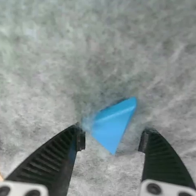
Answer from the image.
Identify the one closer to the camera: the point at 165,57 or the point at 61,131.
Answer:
That's the point at 165,57.
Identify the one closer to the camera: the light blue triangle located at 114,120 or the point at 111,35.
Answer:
That's the point at 111,35.
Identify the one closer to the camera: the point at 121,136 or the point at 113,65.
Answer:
That's the point at 113,65.
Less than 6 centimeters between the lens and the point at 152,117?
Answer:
no
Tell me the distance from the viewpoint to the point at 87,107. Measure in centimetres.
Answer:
I'd estimate 10.2 centimeters.
